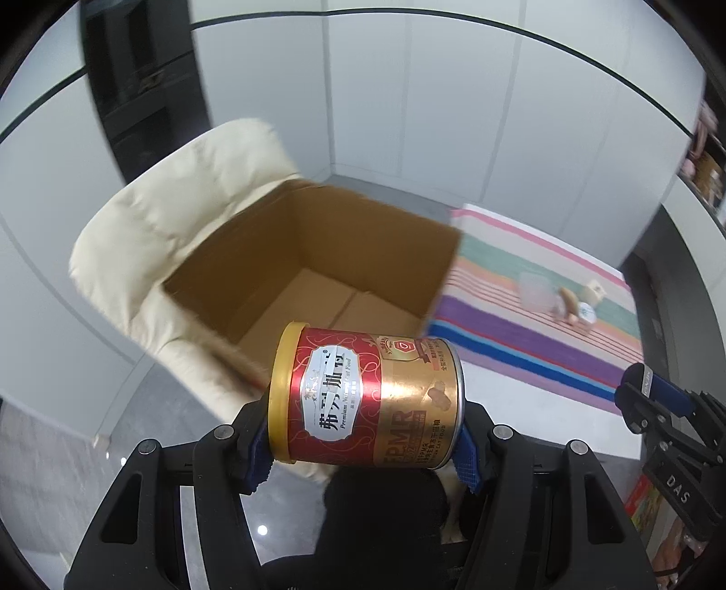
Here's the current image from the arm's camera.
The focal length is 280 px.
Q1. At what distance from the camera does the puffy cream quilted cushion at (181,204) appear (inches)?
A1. 16.4

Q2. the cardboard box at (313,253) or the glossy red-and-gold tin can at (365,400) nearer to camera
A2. glossy red-and-gold tin can

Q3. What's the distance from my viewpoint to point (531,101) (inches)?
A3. 30.3

